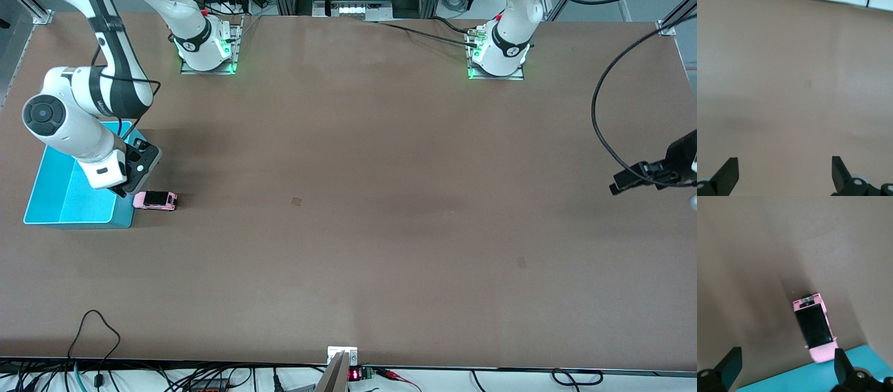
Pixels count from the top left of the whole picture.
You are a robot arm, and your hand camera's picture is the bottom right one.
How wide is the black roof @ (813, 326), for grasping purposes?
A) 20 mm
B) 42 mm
B)
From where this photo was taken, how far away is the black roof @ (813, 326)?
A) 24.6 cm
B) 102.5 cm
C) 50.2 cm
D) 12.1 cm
A)
